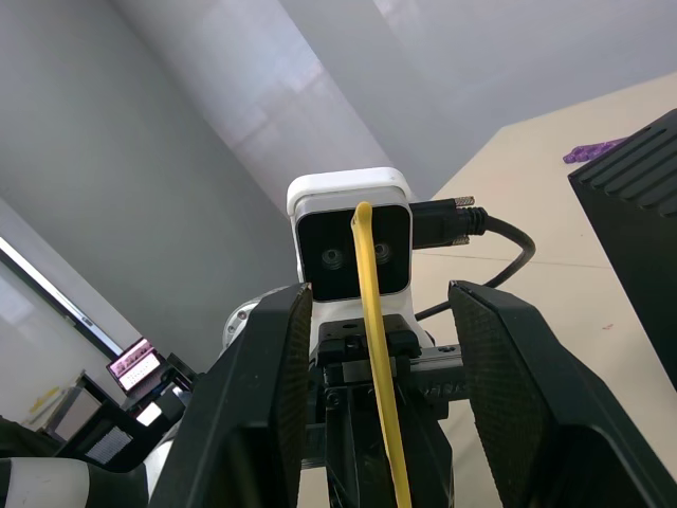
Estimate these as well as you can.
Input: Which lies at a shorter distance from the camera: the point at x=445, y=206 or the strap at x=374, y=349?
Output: the strap at x=374, y=349
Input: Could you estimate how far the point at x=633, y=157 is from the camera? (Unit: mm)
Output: 167 millimeters
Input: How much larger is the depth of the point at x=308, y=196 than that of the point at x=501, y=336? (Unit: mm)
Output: 81 millimeters
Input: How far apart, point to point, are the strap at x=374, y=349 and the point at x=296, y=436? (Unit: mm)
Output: 36 millimeters
